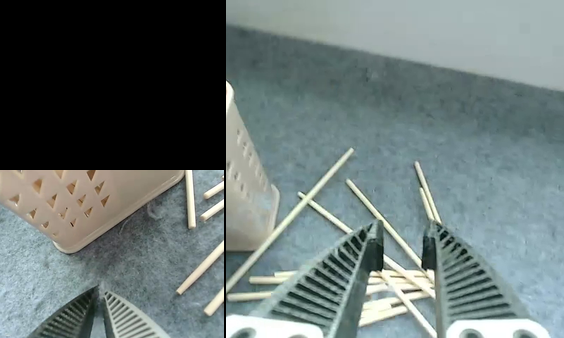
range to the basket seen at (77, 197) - 13.1 cm.
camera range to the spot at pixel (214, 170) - 17.3 cm.
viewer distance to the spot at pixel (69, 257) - 18.0 cm.
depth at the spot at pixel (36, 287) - 17.8 cm.
